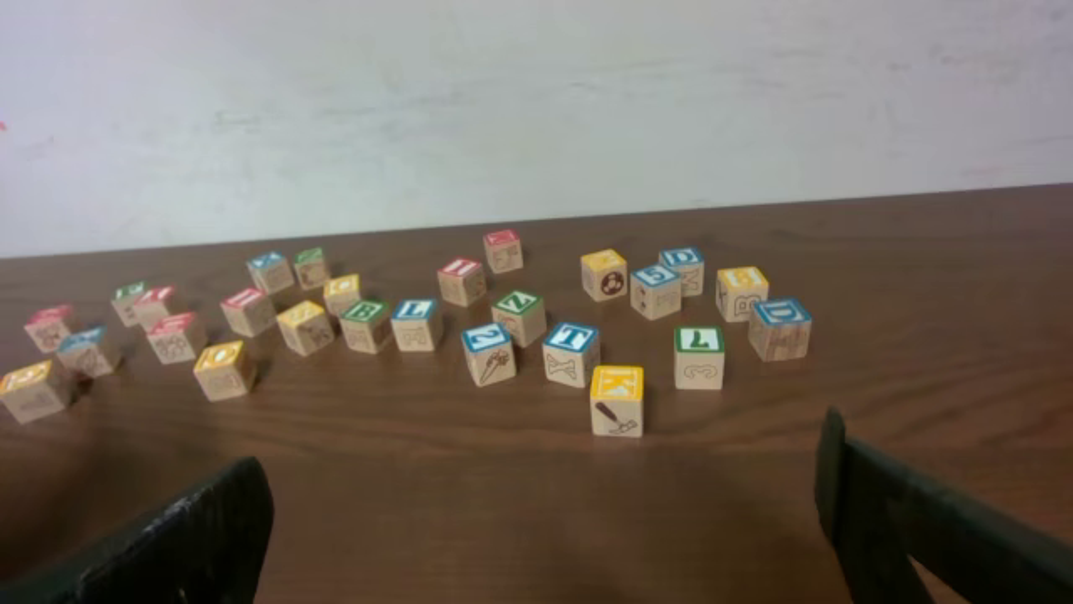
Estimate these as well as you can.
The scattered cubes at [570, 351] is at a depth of 36 cm.
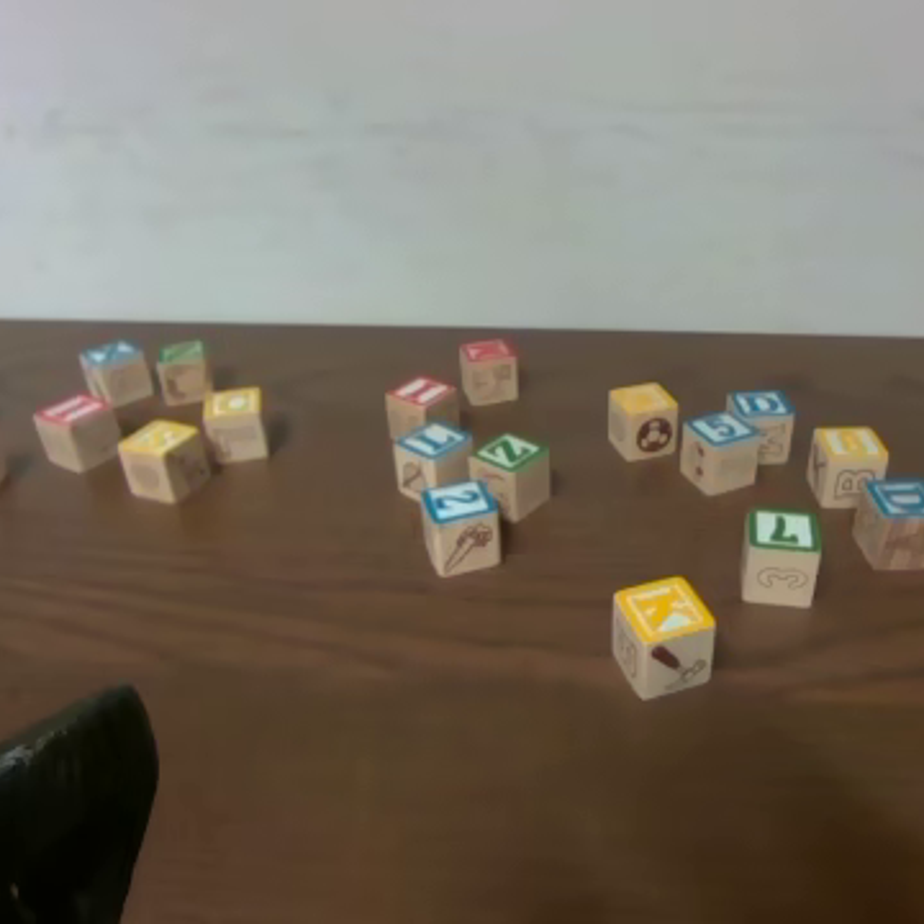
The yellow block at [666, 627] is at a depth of 30 cm.
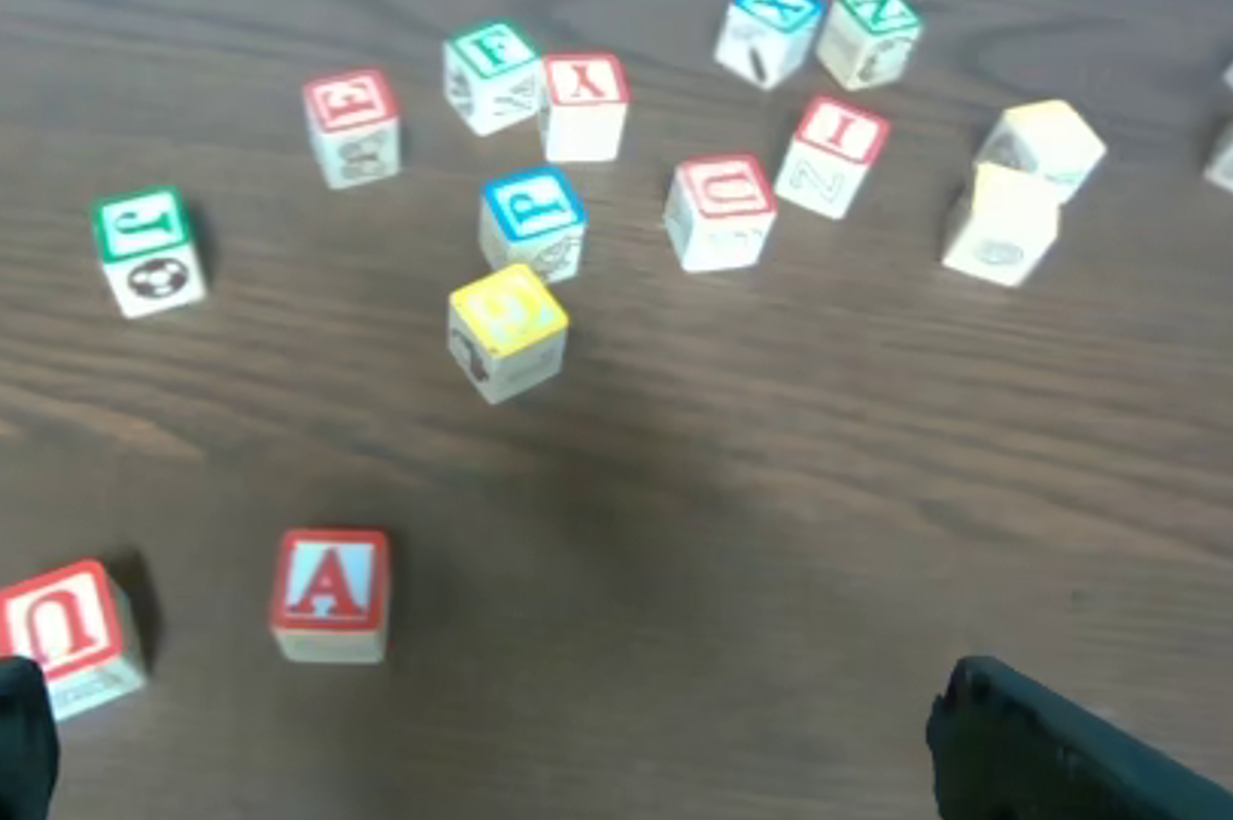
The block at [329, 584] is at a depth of 27 cm.
